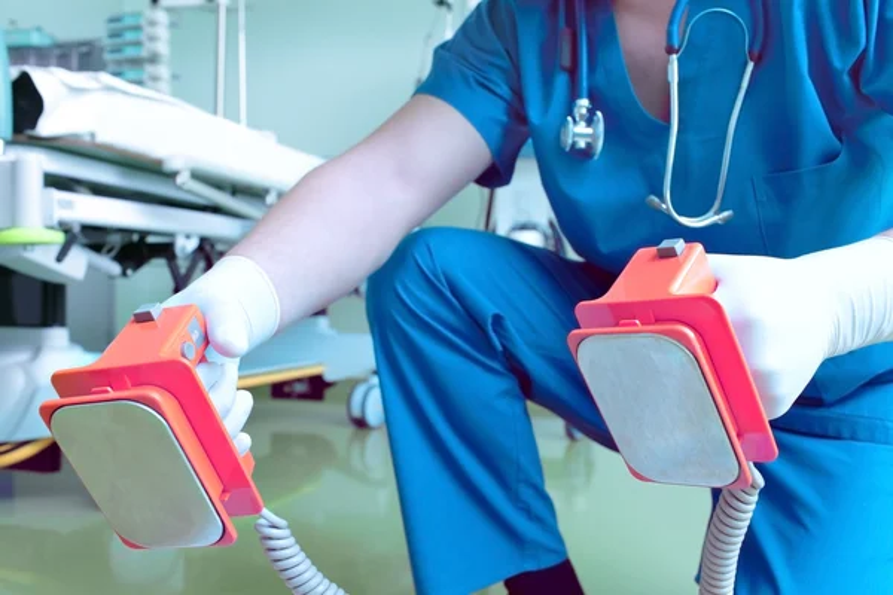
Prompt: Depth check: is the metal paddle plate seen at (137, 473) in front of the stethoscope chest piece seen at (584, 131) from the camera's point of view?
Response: Yes

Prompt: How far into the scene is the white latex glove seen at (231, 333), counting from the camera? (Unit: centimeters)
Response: Approx. 88.9 centimeters

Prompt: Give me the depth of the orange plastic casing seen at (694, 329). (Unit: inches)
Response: Approx. 31.0 inches

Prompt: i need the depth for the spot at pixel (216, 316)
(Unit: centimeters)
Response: Approx. 90.0 centimeters

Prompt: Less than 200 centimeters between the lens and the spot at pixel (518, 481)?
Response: Yes

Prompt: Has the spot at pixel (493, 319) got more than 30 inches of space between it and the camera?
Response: Yes

